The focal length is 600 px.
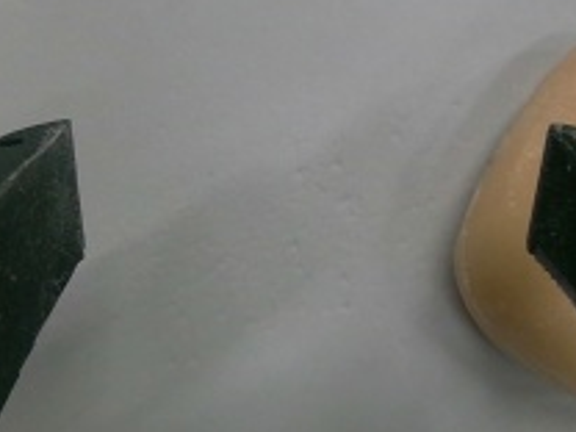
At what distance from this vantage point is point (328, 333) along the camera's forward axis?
0.133 metres

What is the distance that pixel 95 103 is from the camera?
13.9cm

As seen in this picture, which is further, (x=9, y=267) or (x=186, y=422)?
(x=186, y=422)

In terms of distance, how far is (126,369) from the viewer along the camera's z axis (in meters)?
0.124

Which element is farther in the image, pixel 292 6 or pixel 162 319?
pixel 292 6

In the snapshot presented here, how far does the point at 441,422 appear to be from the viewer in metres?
0.132

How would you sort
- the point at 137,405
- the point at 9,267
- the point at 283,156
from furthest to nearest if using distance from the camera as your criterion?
the point at 283,156 > the point at 137,405 > the point at 9,267

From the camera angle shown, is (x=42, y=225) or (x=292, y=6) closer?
(x=42, y=225)

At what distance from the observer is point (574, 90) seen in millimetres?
135

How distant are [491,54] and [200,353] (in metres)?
0.110

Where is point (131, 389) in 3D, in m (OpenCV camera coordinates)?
(-0.032, 0.035, 0.123)

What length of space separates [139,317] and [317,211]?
46 millimetres

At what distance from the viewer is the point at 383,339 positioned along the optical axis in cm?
13.5

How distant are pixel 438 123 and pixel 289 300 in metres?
0.060

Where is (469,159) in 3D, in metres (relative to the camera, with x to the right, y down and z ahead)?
(0.045, -0.014, 0.152)

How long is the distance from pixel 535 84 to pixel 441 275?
0.204 ft

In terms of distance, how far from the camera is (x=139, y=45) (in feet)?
0.476

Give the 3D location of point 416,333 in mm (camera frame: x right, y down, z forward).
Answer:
(28, 26, 136)

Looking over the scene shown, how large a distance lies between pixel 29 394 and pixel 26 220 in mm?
52

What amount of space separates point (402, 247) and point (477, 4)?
0.077 meters

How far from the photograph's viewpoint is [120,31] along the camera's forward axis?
14.5cm

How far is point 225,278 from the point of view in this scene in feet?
0.434

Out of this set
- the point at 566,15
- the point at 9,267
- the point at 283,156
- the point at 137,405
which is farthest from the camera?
the point at 566,15
